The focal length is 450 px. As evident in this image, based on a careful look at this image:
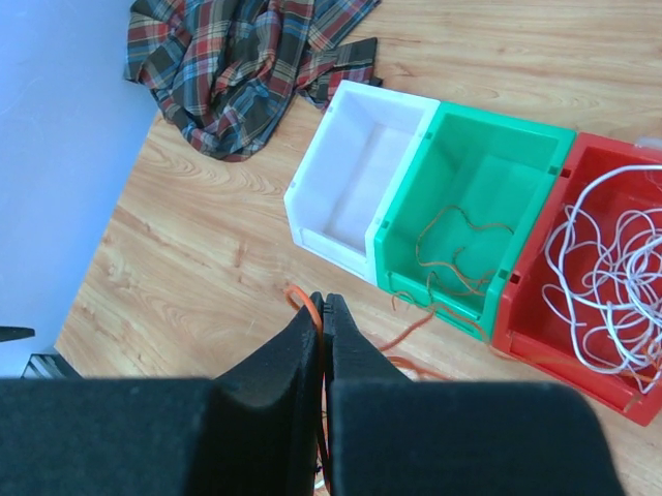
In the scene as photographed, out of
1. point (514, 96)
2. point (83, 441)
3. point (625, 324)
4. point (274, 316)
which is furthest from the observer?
point (274, 316)

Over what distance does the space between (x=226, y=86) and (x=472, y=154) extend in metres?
0.38

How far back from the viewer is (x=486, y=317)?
1.170ft

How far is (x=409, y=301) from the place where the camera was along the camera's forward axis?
421 millimetres

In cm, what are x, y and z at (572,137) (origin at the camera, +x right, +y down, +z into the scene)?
(18.5, -8.4, 33.2)

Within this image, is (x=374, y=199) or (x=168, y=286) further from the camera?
(x=168, y=286)

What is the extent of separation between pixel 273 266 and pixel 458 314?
257 millimetres

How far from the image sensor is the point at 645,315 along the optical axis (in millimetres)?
305

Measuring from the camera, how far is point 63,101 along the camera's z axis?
0.71m

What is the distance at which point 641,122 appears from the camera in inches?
14.90

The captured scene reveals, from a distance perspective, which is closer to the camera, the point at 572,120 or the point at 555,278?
the point at 555,278

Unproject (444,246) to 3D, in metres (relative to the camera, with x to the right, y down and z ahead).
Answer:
(0.115, -0.002, 0.445)

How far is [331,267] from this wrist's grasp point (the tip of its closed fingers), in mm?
364

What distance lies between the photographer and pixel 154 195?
726 millimetres

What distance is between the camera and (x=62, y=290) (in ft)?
2.63

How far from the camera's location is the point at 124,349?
673mm

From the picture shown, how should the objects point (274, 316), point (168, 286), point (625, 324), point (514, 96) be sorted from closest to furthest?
point (625, 324)
point (514, 96)
point (274, 316)
point (168, 286)

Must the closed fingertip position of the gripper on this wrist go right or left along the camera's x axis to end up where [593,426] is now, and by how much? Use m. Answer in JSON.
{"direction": "right", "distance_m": 0.020}

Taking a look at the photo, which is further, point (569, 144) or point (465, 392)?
point (569, 144)

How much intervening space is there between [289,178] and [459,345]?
11.92 inches

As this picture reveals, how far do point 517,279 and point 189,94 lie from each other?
1.766ft

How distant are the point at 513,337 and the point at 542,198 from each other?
0.11 metres

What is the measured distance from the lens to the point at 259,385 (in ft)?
0.24

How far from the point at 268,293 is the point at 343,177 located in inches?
6.73

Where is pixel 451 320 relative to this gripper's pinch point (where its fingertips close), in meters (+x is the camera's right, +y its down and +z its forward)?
(0.108, 0.046, 0.243)

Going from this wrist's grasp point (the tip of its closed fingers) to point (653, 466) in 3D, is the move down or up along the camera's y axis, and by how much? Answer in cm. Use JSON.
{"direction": "down", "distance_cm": 14.4}

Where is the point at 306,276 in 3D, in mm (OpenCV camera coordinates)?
(-28, 34, 529)
